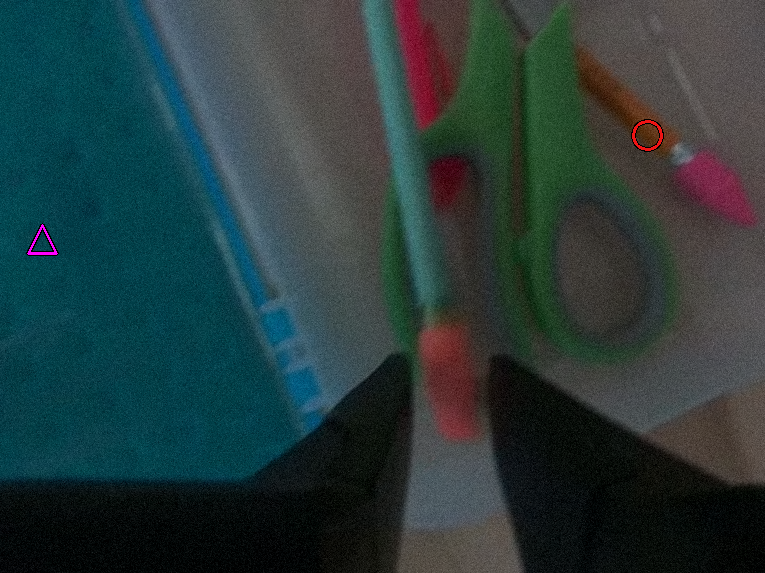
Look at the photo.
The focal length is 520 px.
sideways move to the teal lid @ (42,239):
left by 116 mm
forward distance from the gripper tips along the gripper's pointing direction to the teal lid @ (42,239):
46 mm
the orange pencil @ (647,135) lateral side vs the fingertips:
right
